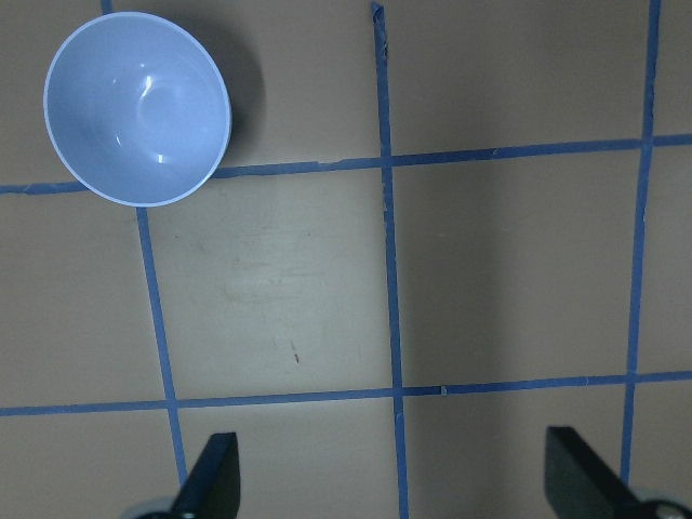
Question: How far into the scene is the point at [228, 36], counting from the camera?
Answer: 44.8 cm from the camera.

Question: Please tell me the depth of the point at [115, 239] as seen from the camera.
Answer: Close to 49.3 cm.

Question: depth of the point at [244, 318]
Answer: Maybe 51.0 cm.

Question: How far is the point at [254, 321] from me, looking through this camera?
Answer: 51.1 cm from the camera.

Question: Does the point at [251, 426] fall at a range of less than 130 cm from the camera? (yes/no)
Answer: Yes.

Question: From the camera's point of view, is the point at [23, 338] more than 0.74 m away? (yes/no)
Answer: No.

